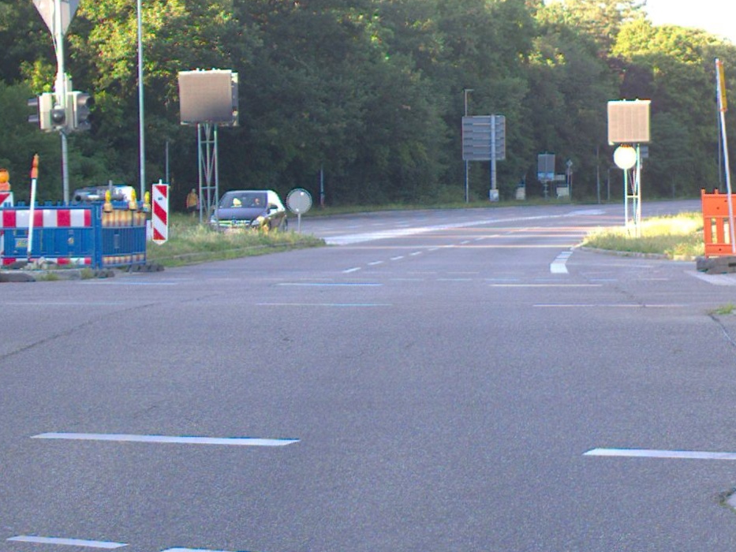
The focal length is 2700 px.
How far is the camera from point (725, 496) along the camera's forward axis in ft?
38.7

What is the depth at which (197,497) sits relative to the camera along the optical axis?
11977 mm

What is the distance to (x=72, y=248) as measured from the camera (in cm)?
4314

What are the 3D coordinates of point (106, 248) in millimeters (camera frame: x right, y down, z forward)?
(-4145, -436, 43043)

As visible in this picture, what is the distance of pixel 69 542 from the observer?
1062cm

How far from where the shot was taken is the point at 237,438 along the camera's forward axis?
566 inches

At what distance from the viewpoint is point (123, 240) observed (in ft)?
141

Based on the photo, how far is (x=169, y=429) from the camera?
49.2 feet

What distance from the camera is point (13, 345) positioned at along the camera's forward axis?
70.9 ft

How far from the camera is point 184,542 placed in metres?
10.6
